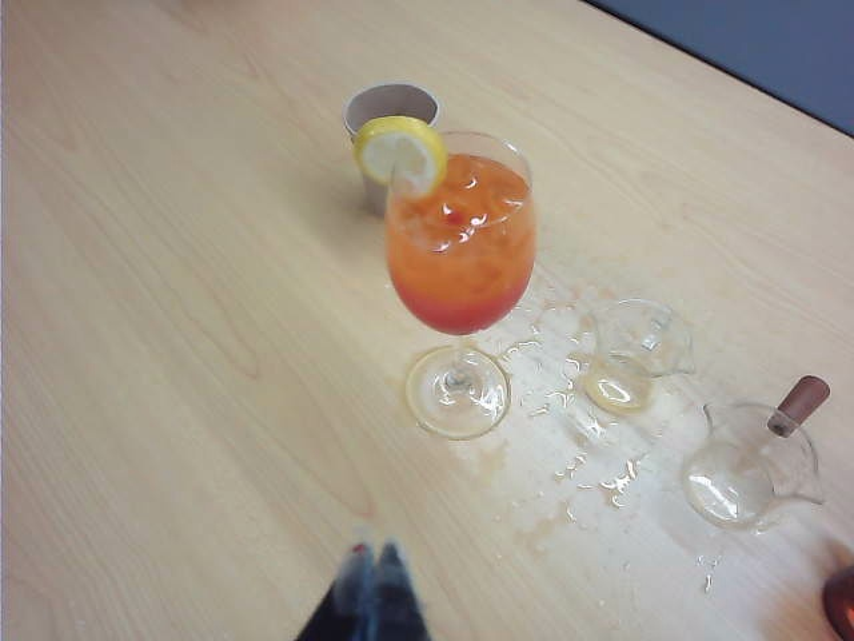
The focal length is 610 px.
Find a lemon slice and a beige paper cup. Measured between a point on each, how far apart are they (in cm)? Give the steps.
Lemon slice: pixel (402, 146), depth ≈ 27.1 cm
Beige paper cup: pixel (392, 99), depth ≈ 50.2 cm
Difference across the image ≈ 10.6 cm
Depth difference = 50.2 − 27.1 = 23.1 cm
Total distance = √(difference across the image² + depth difference²) = √(10.6² + 23.1²) = 25.4 cm
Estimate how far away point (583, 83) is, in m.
0.65
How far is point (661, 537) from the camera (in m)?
0.38
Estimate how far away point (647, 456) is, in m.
0.41
